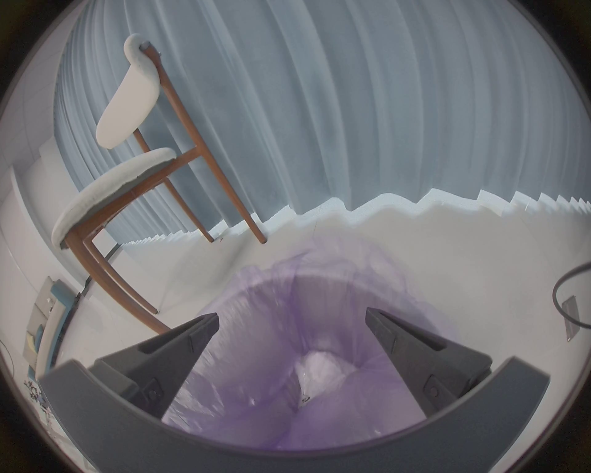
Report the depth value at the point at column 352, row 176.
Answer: It's roughly 43.2 centimetres from the lens.
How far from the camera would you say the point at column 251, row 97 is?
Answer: 33.2 centimetres, roughly.
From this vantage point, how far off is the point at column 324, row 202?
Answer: Looks like 61.1 centimetres.
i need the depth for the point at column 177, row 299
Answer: The camera is 51.0 centimetres from the point at column 177, row 299.
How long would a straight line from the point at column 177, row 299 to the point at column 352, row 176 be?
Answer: Somewhere around 75.7 centimetres.
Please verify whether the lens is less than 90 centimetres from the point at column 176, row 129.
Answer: yes
